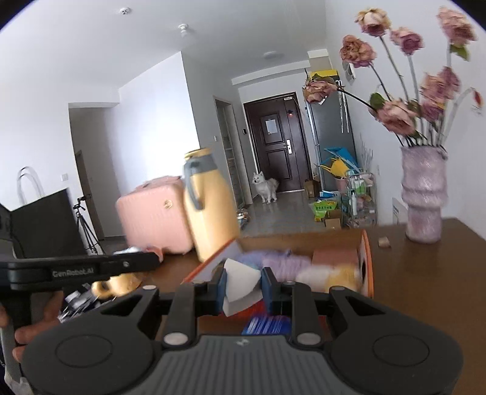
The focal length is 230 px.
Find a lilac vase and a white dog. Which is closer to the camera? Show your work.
Lilac vase: pixel (424, 183), depth ≈ 40.0 cm
White dog: pixel (265, 187), depth ≈ 442.8 cm
Depths: 40.0 < 442.8
Answer: lilac vase
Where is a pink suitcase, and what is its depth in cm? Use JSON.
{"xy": [152, 215], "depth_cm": 70.3}
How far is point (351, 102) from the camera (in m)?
2.228
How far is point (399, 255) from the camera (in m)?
0.435
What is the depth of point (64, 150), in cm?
217.1
